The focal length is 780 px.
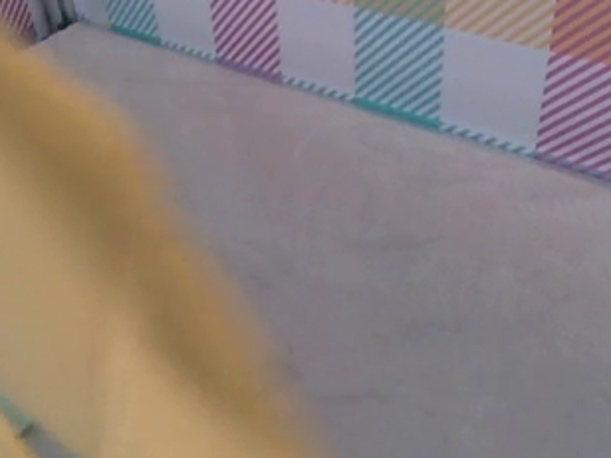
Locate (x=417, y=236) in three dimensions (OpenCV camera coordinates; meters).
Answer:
(0.078, 0.005, 0.557)

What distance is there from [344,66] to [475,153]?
6.36 inches

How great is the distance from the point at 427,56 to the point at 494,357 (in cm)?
29.2

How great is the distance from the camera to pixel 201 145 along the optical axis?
668 mm

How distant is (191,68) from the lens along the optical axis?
2.558 ft

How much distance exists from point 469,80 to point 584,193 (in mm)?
135

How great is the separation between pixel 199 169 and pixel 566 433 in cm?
35.1

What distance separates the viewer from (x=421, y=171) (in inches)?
24.31

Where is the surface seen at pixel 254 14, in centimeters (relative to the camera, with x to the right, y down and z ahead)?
(-5.0, -20.8, 75.2)

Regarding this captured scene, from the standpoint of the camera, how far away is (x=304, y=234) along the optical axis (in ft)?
1.85

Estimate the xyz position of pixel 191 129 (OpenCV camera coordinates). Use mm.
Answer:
(-102, -89, 690)

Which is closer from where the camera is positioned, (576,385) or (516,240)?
(576,385)

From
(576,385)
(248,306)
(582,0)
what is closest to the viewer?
(576,385)

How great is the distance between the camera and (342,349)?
18.89 inches

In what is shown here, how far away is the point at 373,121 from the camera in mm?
677

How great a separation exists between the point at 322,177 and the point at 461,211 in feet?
0.37

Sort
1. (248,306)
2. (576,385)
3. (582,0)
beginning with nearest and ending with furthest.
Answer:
(576,385)
(248,306)
(582,0)

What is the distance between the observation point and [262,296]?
20.49 inches

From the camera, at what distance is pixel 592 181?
0.60m

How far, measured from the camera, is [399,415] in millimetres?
441

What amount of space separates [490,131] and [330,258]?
0.21 meters
